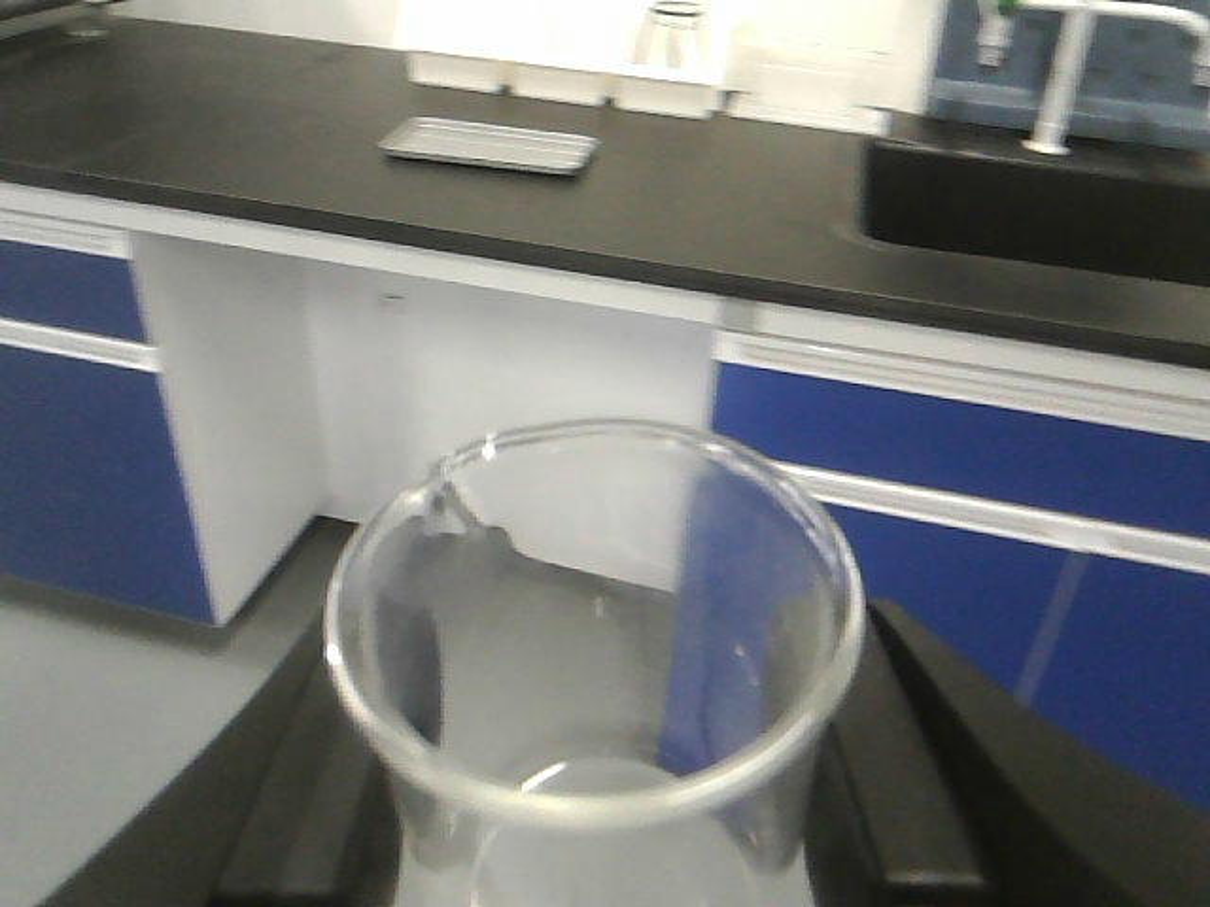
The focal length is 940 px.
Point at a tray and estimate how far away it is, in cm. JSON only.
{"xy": [488, 144], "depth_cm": 115.0}
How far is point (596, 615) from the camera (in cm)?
13.1
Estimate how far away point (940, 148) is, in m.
1.27
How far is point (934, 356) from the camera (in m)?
0.88
